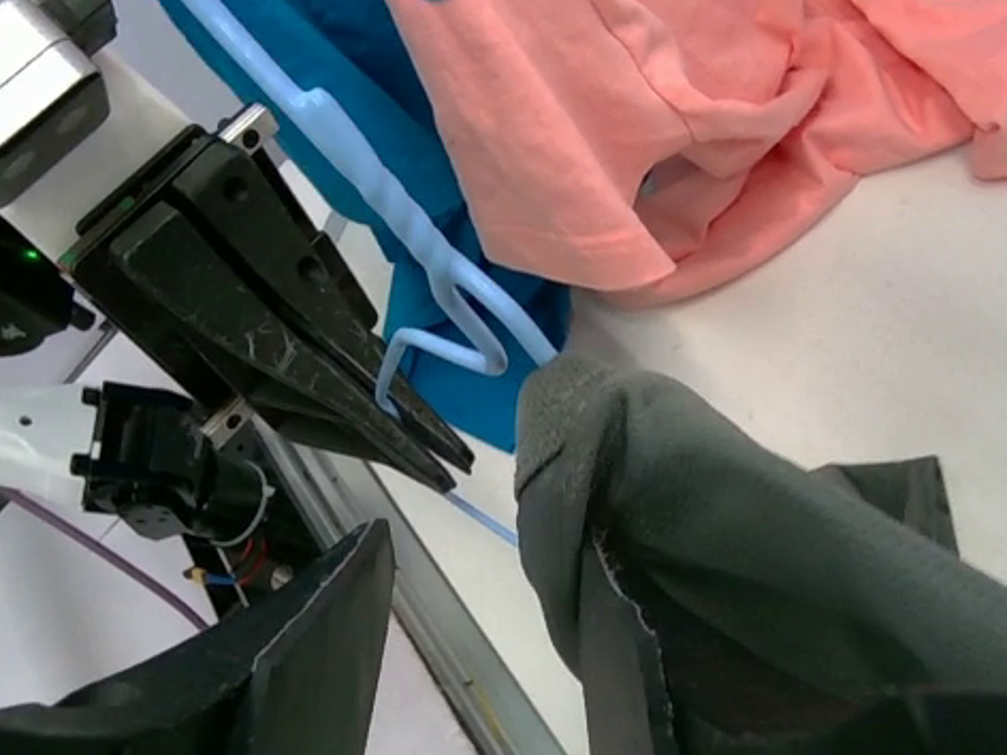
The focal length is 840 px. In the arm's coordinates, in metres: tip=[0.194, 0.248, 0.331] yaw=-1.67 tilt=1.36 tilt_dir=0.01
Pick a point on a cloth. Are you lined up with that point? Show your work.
Cloth: pixel (662, 92)
Where the gripper would land if lowered straight down: (816, 732)
Gap right in the image ≈ -0.001 m
Gap up in the image ≈ 0.268 m
Image right, in the arm's axes = (cos(yaw), sin(yaw)) = (cos(-1.67), sin(-1.67)) = (-0.099, -0.995)
Image up, in the arm's axes = (-sin(yaw), cos(yaw)) = (0.995, -0.099)
Move = gap right × image right + gap up × image up = -0.001 × (-0.099, -0.995) + 0.268 × (0.995, -0.099) = (0.267, -0.026) m
Goal = tip + move = (0.194, 0.248) + (0.267, -0.026) = (0.461, 0.222) m
Distance to move = √(0.267² + (-0.026)²) = 0.268 m
Lined up (within 0.02 m)? 0.268 ≥ 0.02, so no
